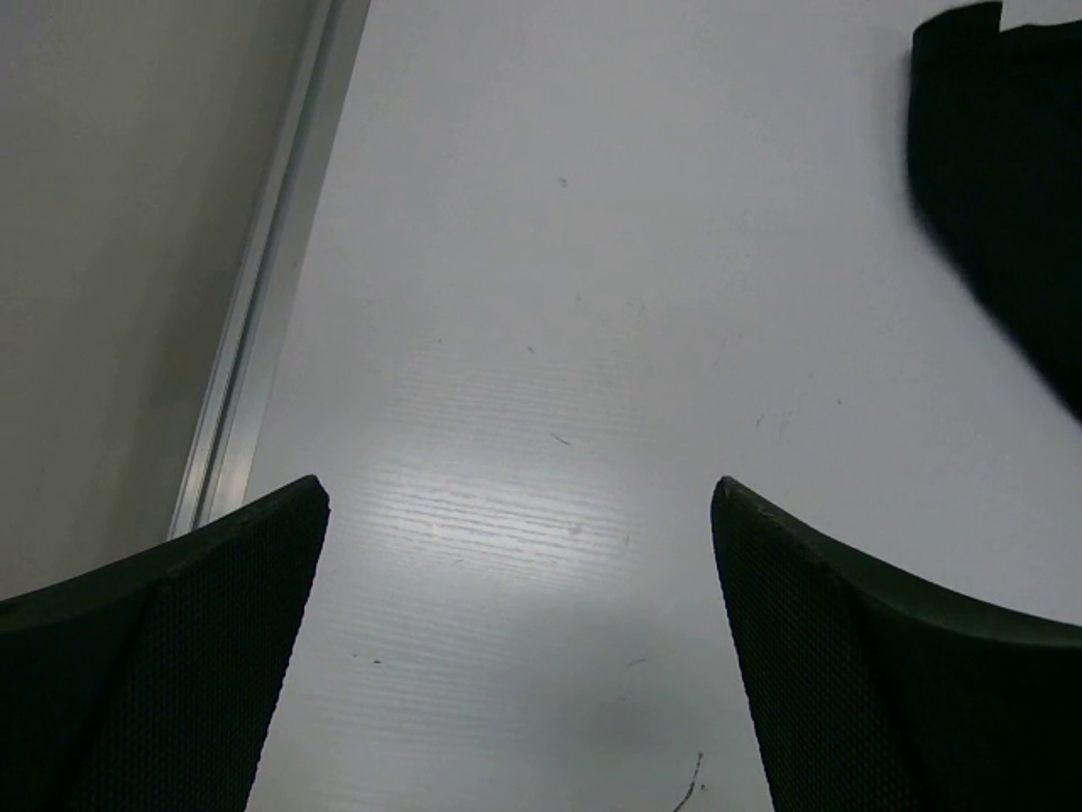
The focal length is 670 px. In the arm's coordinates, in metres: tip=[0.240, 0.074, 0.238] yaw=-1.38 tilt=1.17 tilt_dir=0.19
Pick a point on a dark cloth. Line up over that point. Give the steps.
Dark cloth: pixel (993, 151)
Going straight down, the gripper lands at: (534, 561)
Offset right in the image ~ 0.292 m
Offset up in the image ~ 0.256 m
Image right, in the arm's axes = (cos(yaw), sin(yaw)) = (cos(-1.38), sin(-1.38)) = (0.190, -0.982)
Image up, in the arm's axes = (-sin(yaw), cos(yaw)) = (0.982, 0.190)
Move = offset right * image right + offset up * image up = 0.292 * (0.190, -0.982) + 0.256 * (0.982, 0.190) = (0.307, -0.238) m
Target = tip + move = (0.240, 0.074) + (0.307, -0.238) = (0.547, -0.164) m
Distance to move = sqrt(0.307**2 + (-0.238)**2) = 0.388 m
Lined up to begin with (within 0.02 m)? 0.388 >= 0.02, so no
